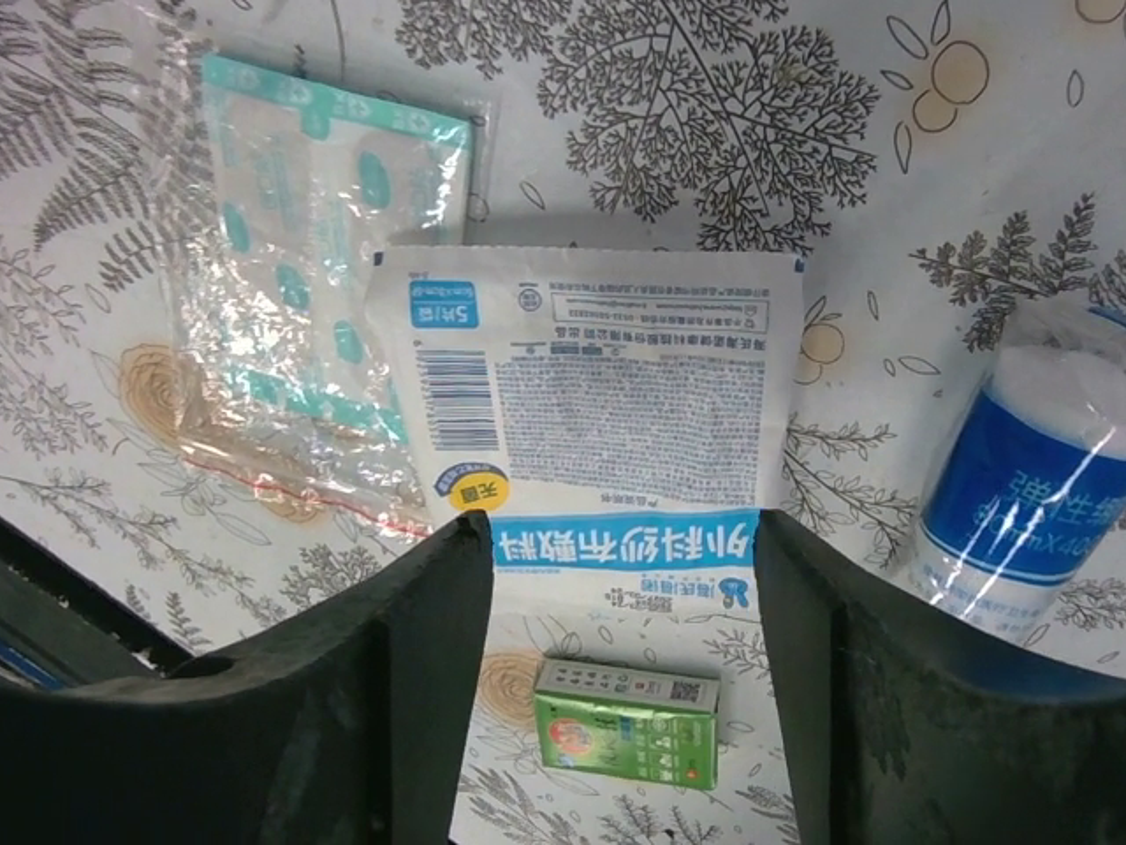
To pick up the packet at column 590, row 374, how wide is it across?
Around 9.2 cm, I'd say.
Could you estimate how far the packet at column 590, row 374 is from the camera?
It's about 17.4 cm away.
